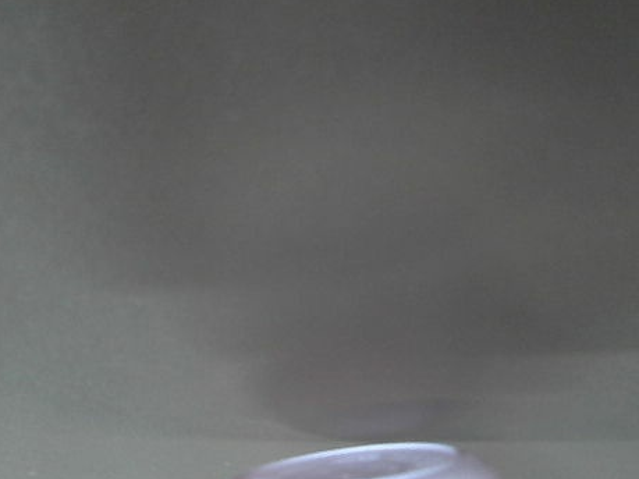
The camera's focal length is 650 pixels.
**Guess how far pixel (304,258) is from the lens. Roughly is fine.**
~3 inches

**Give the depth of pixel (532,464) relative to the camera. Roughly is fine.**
~6 inches

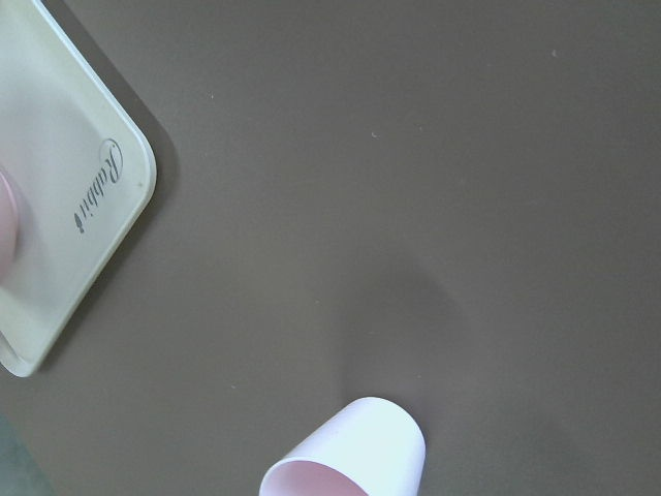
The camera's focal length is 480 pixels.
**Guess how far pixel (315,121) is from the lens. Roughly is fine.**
~11 inches

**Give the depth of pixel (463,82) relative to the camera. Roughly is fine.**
~9 inches

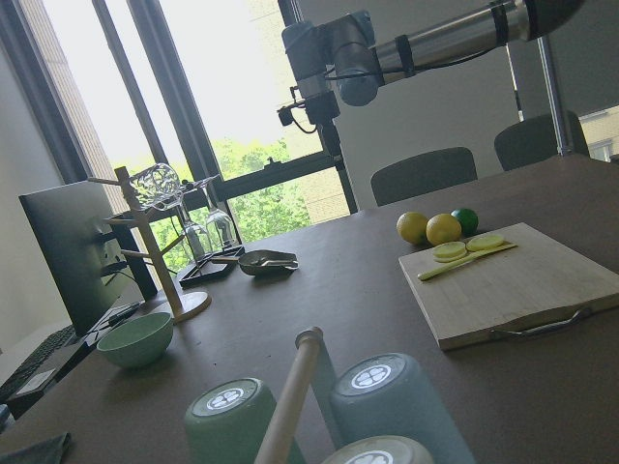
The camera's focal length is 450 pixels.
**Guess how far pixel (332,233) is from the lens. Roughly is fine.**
~50 inches

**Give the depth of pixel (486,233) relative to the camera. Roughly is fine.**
~33 inches

